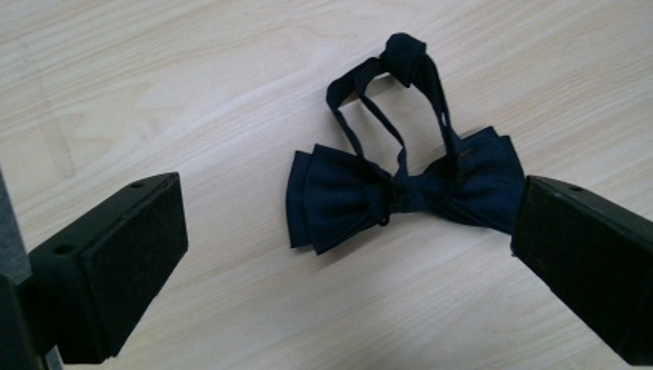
pixel [156, 165] z distance from camera - 177 millimetres.
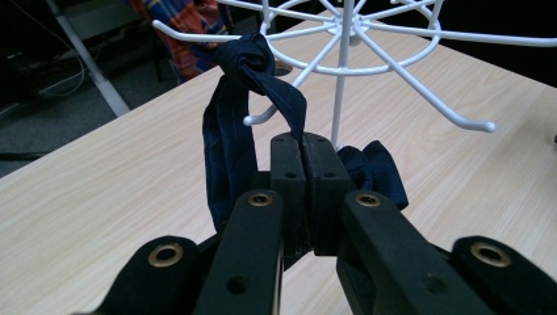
pixel [93, 206] z distance from camera - 337 millimetres.
